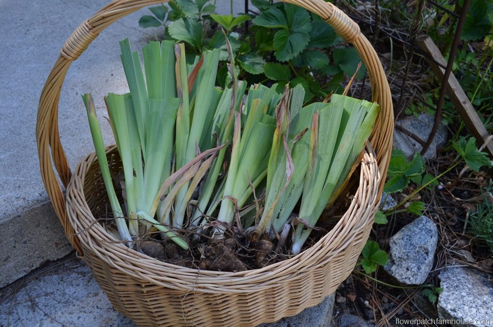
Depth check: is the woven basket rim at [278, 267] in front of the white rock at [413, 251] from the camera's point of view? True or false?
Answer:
True.
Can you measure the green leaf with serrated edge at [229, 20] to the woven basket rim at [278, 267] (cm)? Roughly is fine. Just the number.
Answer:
54
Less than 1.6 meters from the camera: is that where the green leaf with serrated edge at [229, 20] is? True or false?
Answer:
True.
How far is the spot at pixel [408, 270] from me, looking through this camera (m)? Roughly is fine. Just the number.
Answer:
1.17
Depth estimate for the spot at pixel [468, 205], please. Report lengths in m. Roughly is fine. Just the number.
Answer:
1.26
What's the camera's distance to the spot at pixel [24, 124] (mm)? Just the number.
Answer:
1178
